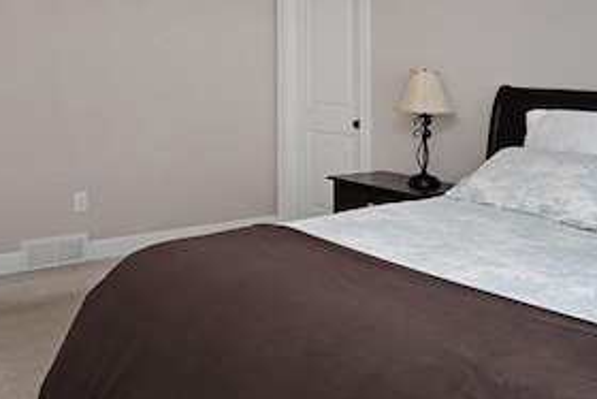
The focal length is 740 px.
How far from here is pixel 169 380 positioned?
1.96 m

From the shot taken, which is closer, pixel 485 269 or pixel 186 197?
pixel 485 269

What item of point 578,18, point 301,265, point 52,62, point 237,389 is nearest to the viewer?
point 237,389

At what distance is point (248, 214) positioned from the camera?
555 centimetres

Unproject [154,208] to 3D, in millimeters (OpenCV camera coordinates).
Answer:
(-992, 57, 5034)

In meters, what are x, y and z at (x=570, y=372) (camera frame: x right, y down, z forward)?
(0.52, 0.33, 1.44)

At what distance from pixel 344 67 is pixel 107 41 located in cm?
160

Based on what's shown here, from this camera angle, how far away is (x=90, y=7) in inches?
180

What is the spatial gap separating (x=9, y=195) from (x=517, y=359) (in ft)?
11.8

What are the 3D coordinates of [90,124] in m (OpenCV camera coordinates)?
(-1.33, -0.48, 4.66)

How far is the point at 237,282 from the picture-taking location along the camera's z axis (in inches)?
80.8

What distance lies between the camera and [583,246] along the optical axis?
2.55m

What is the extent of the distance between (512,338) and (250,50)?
13.5 feet

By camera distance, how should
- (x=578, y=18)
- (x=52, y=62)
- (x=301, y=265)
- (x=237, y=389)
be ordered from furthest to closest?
(x=52, y=62)
(x=578, y=18)
(x=301, y=265)
(x=237, y=389)

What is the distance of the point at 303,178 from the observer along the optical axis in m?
5.54

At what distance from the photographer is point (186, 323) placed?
1992 millimetres

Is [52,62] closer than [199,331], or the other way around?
[199,331]

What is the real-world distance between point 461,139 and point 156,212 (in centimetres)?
210

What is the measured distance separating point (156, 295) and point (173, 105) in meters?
3.06

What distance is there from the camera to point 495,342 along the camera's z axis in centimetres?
159

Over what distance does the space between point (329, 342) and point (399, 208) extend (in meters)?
1.56

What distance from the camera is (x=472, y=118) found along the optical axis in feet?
14.0

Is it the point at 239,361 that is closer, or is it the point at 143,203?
the point at 239,361
